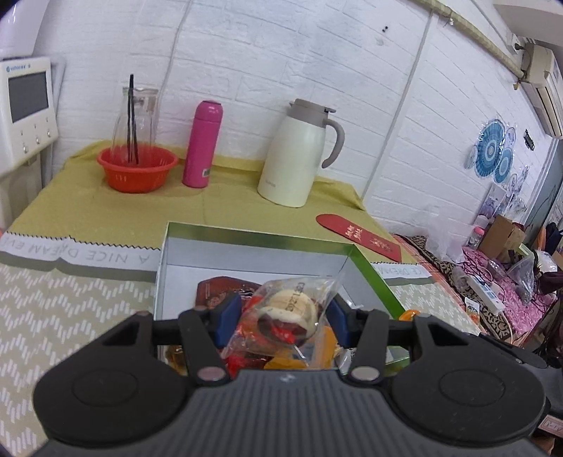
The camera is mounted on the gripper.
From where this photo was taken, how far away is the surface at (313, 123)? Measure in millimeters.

I'd say 565 mm.

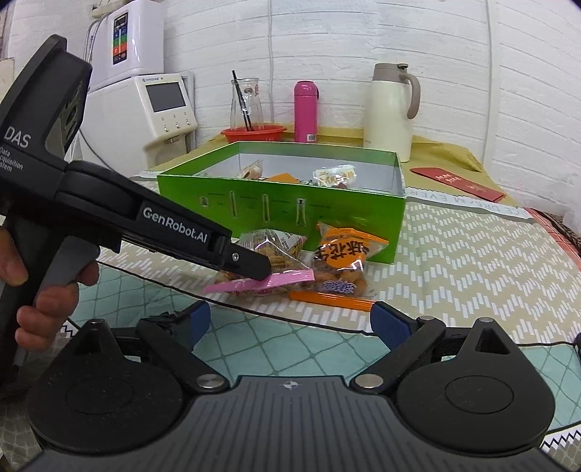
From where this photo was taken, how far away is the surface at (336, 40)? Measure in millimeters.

I'd say 628 mm.

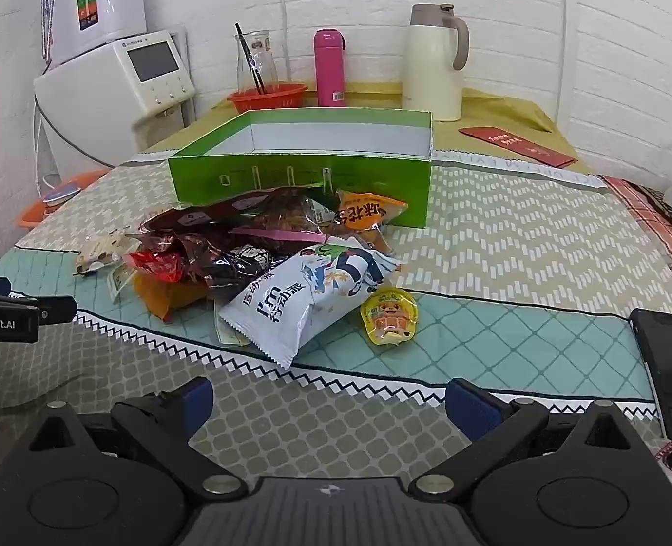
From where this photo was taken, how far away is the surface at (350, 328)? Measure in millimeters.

I'd say 244 mm.

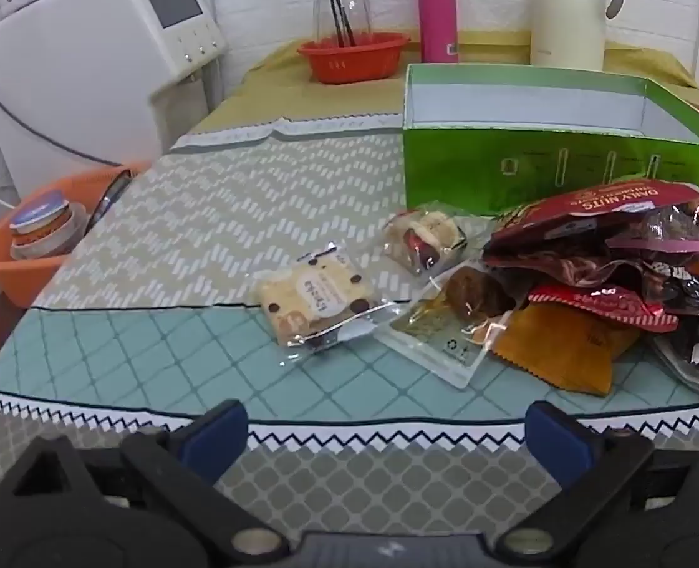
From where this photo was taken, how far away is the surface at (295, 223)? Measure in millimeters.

I'd say 349 mm.

